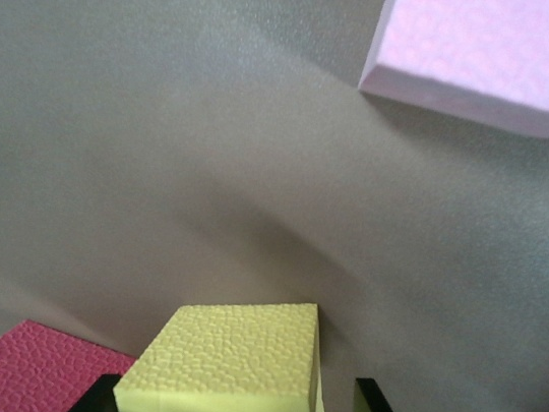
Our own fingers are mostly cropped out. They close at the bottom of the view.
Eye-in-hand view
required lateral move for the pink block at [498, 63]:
right
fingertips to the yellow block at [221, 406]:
5.2 centimetres
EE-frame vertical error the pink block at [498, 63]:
up: 10.5 centimetres
